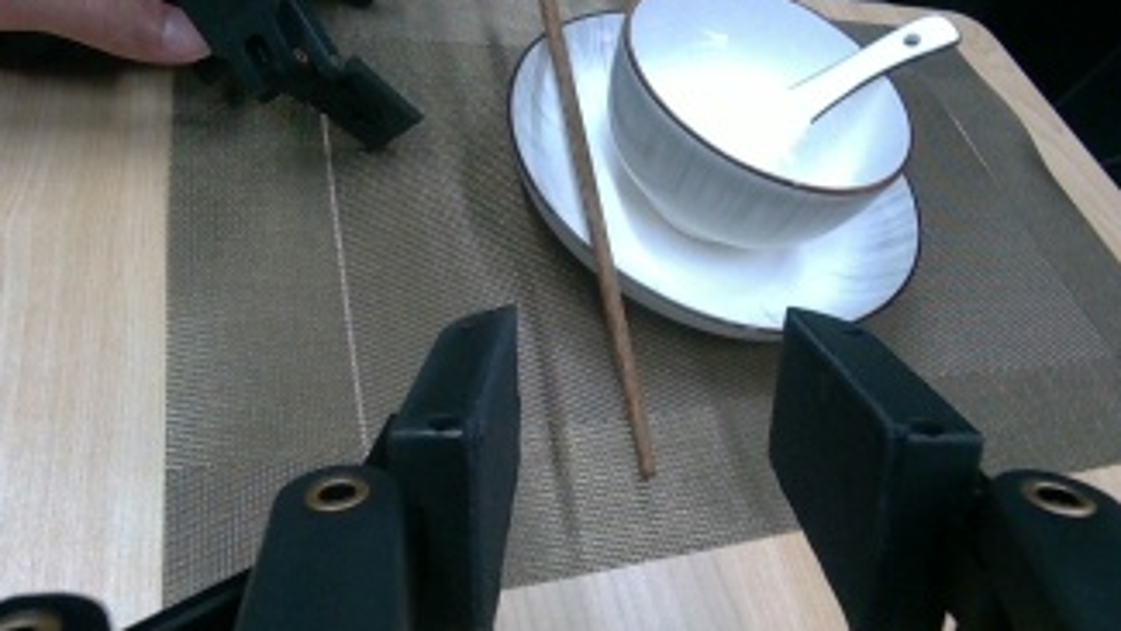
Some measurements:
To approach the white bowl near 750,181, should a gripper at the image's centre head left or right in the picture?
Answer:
Right
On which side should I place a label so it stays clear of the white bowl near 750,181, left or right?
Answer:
Left
